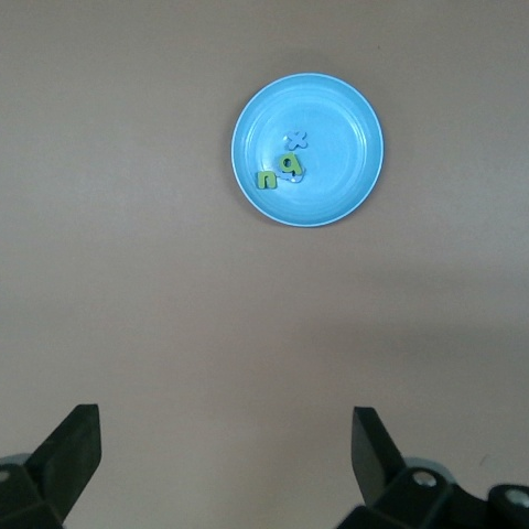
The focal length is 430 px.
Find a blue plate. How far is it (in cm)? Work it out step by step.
Location: (337, 177)
Opposite edges: (231, 149), (384, 149)
Apparent size = 384 - 231 = 153 px
Real size: about 20.1 cm
Distance = focal length * real size / apparent size = 430 * 20.1 / 153 = 56.5 cm
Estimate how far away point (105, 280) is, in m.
0.62
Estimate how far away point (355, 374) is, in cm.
61.4
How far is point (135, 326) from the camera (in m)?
0.62
